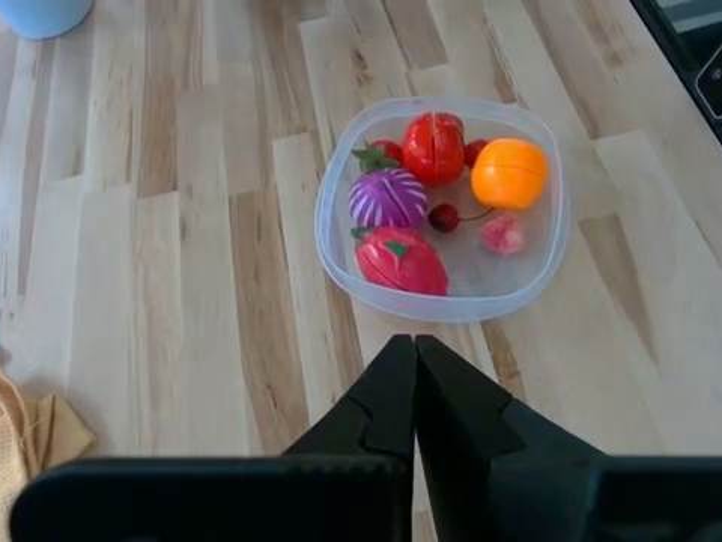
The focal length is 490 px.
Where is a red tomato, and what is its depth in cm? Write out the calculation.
Location: (435, 146)
Edges: (432, 113), (432, 185)
Size in the image = 185 − 113 = 72 px
True size ≈ 5.3 cm
Distance = focal length × true size / size in the image = 490 × 5.3 / 72 = 36.1 cm
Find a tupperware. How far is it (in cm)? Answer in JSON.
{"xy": [342, 271], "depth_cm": 36.3}
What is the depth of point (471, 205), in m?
0.385
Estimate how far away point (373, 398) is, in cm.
7.3
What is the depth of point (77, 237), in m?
0.416
